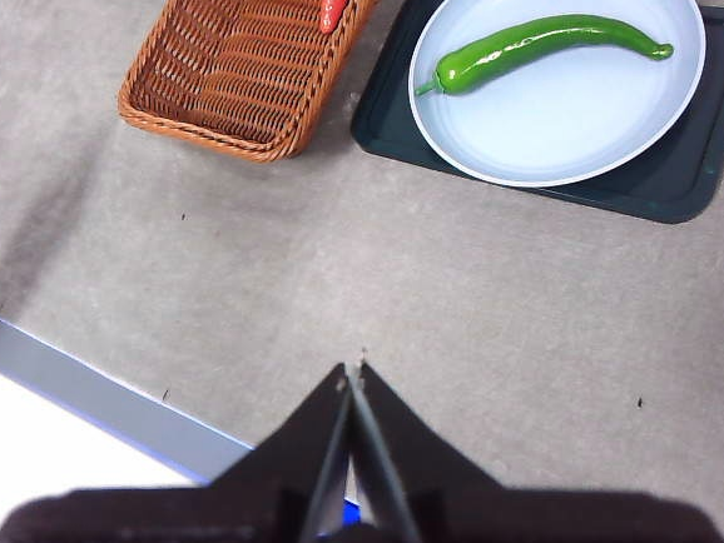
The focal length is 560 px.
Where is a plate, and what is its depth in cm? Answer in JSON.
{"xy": [569, 116], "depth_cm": 40.6}
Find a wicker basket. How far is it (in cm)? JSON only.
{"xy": [232, 75], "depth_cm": 52.3}
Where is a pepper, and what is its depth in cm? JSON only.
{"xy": [510, 48], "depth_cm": 40.9}
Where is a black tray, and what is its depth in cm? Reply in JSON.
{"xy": [669, 183], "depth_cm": 37.2}
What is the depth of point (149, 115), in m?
0.468
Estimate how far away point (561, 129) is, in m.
0.405
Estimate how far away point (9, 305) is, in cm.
54.9
